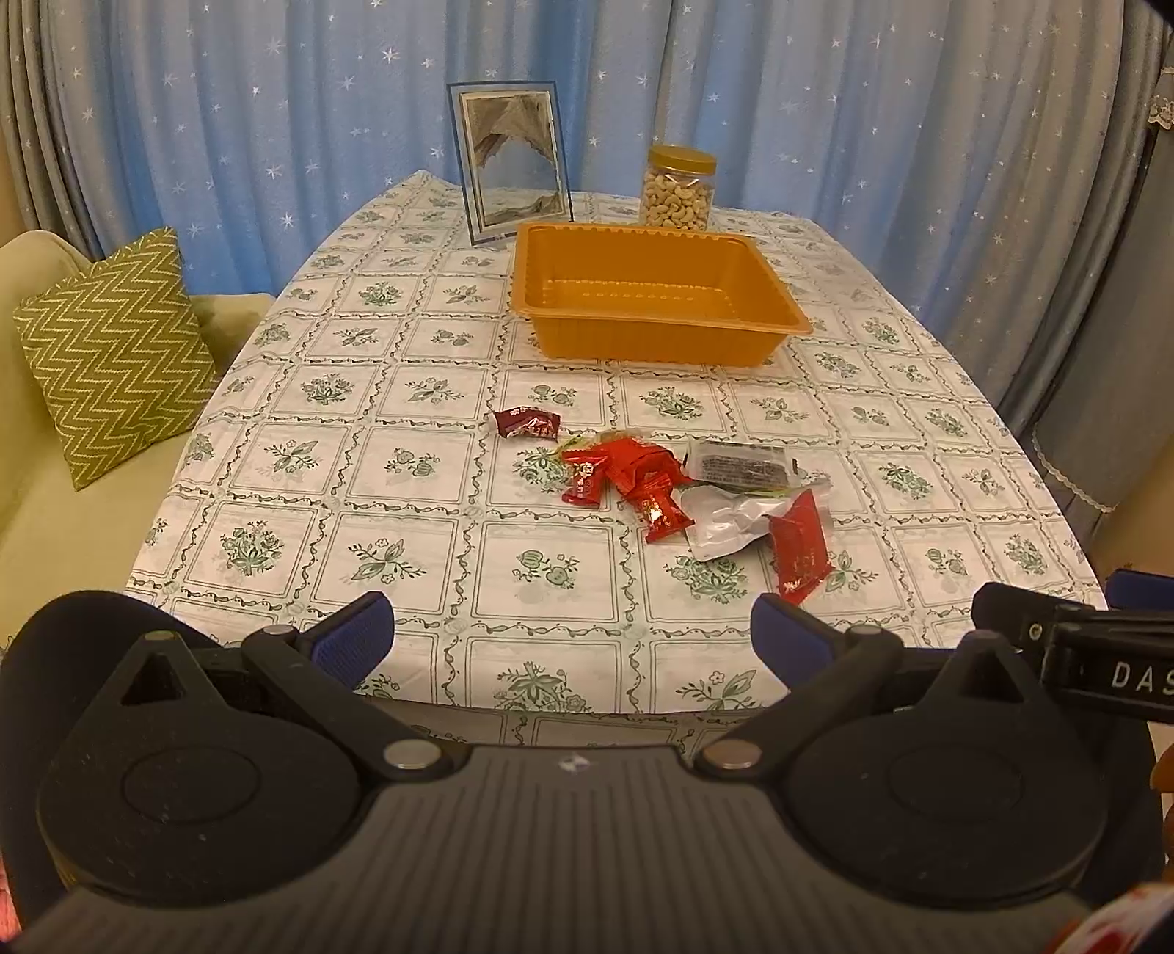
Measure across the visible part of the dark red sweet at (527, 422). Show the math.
Real size ≈ 5.0 cm
Edges: (496, 421), (560, 424)
Size in pixels = √((560 - 496)² + (424 - 421)²) = 64 px
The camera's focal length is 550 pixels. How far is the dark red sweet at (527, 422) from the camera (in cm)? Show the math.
Distance from the camera = focal length × real size / size in pixels = 550 × 5.0 / 64 = 43.0 cm
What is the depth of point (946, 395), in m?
0.514
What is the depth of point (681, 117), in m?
0.832
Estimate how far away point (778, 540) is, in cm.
33.1
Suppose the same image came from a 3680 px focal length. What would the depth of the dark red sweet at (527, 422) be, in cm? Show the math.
Distance from the camera = focal length × real size / size in pixels = 3680 × 5.0 / 64 = 287.5 cm
